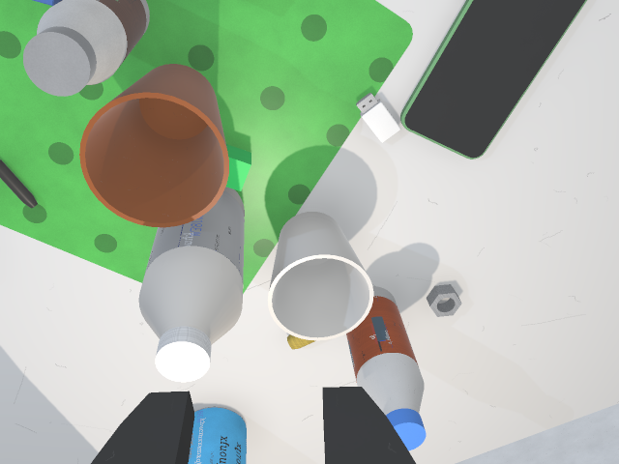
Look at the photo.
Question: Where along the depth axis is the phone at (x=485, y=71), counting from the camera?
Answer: The phone at (x=485, y=71) appears at a camera distance of 42.8 centimetres.

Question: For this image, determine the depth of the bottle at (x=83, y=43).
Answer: The distance between the lens and the bottle at (x=83, y=43) is 27.5 centimetres.

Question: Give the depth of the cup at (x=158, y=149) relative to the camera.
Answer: Measured from the camera, the cup at (x=158, y=149) is 41.9 centimetres away.

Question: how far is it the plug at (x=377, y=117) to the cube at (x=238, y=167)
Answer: The 3D distance between the plug at (x=377, y=117) and the cube at (x=238, y=167) comes to 11.1 centimetres.

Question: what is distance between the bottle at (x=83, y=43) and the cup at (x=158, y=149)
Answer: The distance of the bottle at (x=83, y=43) from the cup at (x=158, y=149) is about 14.7 centimetres.

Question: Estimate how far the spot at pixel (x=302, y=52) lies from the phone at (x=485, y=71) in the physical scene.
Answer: The real-world distance between the phone at (x=485, y=71) and the spot at pixel (x=302, y=52) is approximately 13.5 centimetres.

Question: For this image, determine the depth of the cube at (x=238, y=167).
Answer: The distance between the lens and the cube at (x=238, y=167) is 43.3 centimetres.

